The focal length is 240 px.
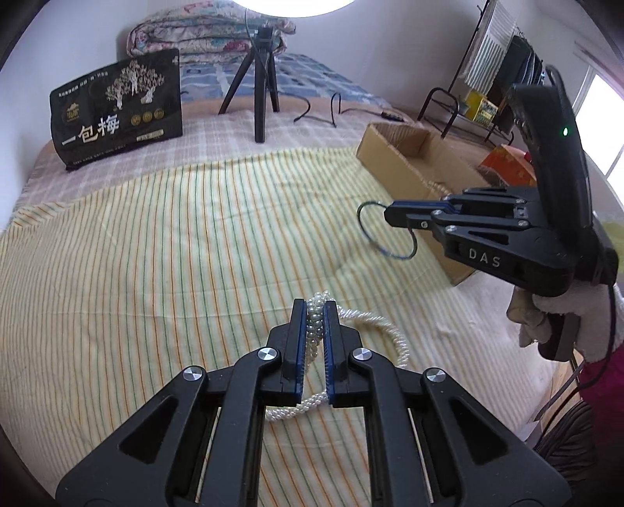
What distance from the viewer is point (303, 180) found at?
29.6 centimetres

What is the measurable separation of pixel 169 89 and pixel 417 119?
203.8 centimetres

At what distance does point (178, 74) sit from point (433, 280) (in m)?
0.449

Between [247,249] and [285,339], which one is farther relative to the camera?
[247,249]

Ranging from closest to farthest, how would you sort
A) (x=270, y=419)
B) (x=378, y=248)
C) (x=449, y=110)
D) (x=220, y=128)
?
(x=270, y=419) < (x=378, y=248) < (x=220, y=128) < (x=449, y=110)

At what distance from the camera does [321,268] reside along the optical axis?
0.223 m

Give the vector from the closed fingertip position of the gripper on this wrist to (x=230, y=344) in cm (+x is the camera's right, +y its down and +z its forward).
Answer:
(-6.2, 4.0, 3.4)

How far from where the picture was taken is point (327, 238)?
24.7cm

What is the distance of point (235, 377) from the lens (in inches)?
2.45

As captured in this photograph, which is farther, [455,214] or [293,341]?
[455,214]

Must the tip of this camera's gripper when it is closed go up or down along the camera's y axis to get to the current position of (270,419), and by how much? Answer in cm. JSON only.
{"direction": "down", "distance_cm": 8.9}

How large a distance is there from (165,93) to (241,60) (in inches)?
31.32

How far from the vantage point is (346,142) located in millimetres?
398

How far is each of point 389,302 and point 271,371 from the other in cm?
17.1

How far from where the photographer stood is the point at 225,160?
293 mm

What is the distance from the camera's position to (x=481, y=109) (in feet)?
4.921

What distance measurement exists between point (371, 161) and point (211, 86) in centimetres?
52.2

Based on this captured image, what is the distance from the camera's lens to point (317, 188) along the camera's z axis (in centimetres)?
29.3

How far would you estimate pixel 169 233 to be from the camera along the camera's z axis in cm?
20.8

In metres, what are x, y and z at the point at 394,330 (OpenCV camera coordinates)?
(0.074, 0.076, 0.200)

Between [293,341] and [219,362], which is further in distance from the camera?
[219,362]

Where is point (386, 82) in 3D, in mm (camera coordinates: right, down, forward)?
(609, -1356, 1595)

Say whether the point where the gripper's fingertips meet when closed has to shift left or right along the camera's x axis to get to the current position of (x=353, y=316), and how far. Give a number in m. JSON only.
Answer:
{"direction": "right", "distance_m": 0.035}

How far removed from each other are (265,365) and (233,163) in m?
0.280

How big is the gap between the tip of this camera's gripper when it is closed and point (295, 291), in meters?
0.075

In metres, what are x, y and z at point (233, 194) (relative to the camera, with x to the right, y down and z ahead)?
(-0.089, -0.058, 0.256)

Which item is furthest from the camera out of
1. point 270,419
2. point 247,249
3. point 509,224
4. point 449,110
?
point 449,110
